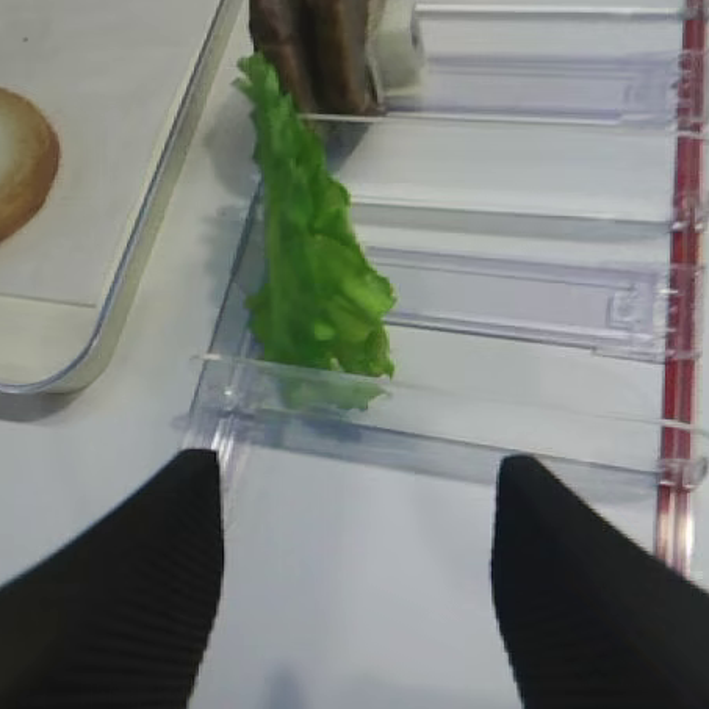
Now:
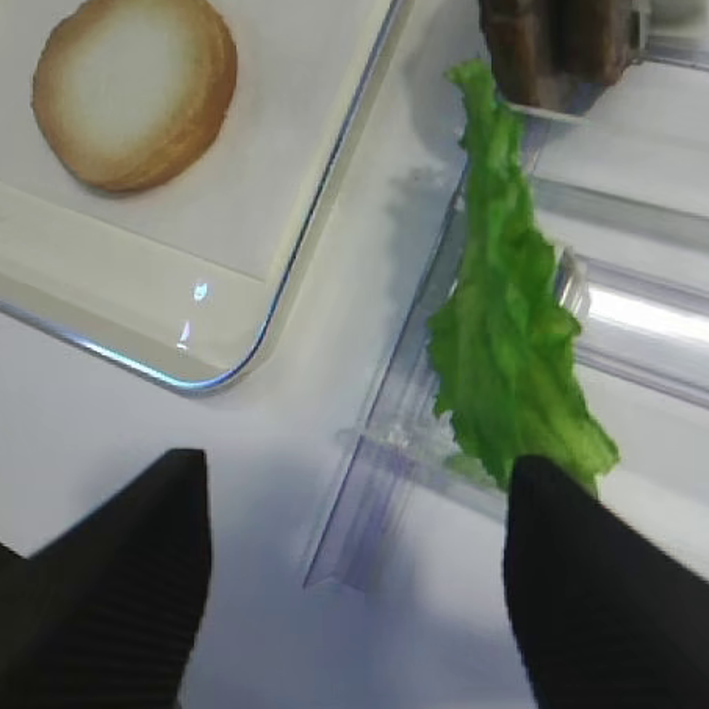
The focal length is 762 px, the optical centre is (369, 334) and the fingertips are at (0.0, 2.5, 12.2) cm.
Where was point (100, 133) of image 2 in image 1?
out of view
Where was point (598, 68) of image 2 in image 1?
[346, 88]
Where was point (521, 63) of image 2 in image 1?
[290, 82]
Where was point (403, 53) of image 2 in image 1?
[202, 133]
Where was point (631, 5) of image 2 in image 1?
[363, 55]
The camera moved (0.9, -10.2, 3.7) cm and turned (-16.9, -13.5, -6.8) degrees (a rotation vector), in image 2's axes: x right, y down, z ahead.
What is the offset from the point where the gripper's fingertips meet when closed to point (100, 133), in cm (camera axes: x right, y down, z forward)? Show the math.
Same point in image 1: out of view, so can't triangulate
Depth by eye ≈ 32.3 cm
Right of the camera ≈ -11.3 cm
Down from the camera ≈ -8.4 cm
From the fingertips = (right, down, depth) − fingertips = (-11.3, -8.4, 32.3) − (0.0, 2.5, 12.2) = (-11.3, -10.9, 20.1) cm
If I closed now, would that point be between the fingertips? no
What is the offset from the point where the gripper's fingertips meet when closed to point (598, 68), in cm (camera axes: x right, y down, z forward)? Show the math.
Same point in image 1: (346, 88)
Lens distortion: small
Without the rotation = (346, 88) rotated by (16.9, 13.5, 6.8) degrees = (591, -197)
Shift in y = -197 − 68 = -265 px
Pixels from centre = -197 − 334 = -531 px
Depth = (focal length × move down − pixels from centre × move ahead) / shift = (762 × (-10.2) − (-531) × 3.7) / (-265) = (-7772.4 − (-1964.7)) / (-265) = -5807.7 / (-265) = 21.9 cm
Right of the camera = (x − centre x) × depth / focal length = (598 − 369) × 21.9 / 762 = 6.6 cm
Down from the camera = (y − centre y) × depth / focal length = (68 − 334) × 21.9 / 762 = -7.6 cm
From the fingertips = (right, down, depth) − fingertips = (6.6, -7.6, 21.9) − (0.0, 2.5, 12.2) = (6.6, -10.1, 9.7) cm
If I closed now, would that point be between the fingertips? no
